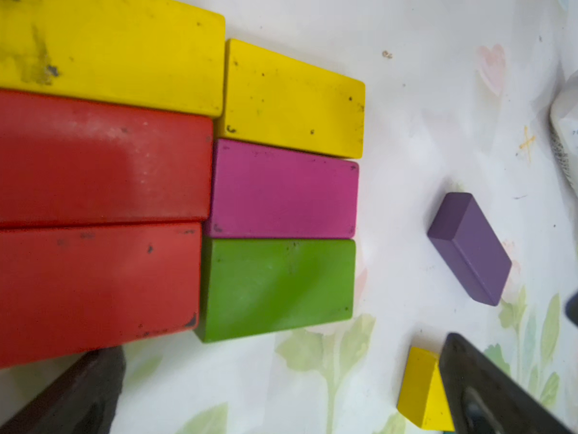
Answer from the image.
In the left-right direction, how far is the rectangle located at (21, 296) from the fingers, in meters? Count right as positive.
-0.061

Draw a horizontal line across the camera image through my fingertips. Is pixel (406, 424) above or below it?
below

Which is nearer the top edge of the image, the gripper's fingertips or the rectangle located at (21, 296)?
the rectangle located at (21, 296)

